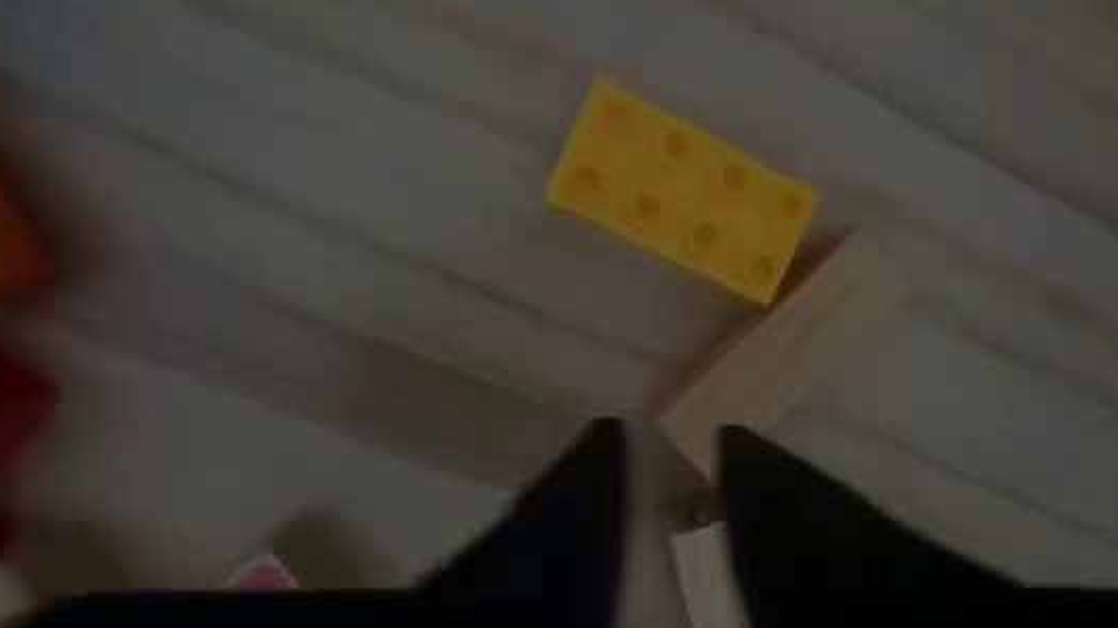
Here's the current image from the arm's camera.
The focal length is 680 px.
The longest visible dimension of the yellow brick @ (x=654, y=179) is 2.4 in.
